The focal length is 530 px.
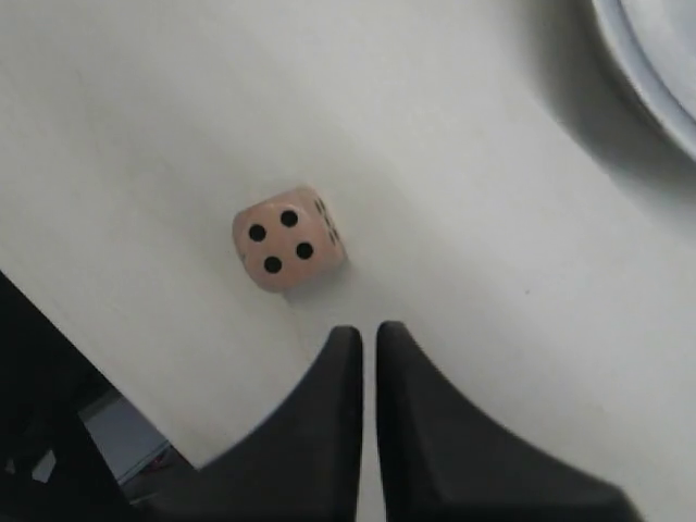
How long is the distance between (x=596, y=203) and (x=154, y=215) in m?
0.159

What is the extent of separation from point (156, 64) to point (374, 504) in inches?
7.28

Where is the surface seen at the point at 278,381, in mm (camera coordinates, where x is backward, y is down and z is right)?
(-204, 54, -26)

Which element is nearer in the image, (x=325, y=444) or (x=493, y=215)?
(x=325, y=444)

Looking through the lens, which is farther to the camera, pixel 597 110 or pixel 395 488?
pixel 597 110

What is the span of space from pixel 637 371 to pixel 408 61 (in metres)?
0.138

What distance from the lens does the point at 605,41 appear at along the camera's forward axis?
6.86 inches

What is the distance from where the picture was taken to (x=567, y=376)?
0.647 ft

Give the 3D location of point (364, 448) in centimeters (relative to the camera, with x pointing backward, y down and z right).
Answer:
(-20.8, 8.1, 0.7)

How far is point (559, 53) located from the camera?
0.185m

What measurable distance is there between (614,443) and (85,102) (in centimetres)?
23.0

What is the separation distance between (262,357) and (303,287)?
0.103 ft

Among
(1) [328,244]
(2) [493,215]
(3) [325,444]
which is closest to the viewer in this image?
(3) [325,444]

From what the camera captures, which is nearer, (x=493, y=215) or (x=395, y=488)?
(x=395, y=488)

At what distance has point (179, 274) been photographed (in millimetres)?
201

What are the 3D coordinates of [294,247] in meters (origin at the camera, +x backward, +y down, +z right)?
(-0.169, 0.002, -0.017)

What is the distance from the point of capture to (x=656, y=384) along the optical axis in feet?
0.639

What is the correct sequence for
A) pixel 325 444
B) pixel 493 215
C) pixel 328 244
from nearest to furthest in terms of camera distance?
pixel 325 444, pixel 328 244, pixel 493 215

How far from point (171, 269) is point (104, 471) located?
0.337ft

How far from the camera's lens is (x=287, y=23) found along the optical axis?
0.189 metres

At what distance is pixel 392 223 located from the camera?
0.194 metres

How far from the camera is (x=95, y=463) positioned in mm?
236

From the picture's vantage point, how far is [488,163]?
0.190 meters
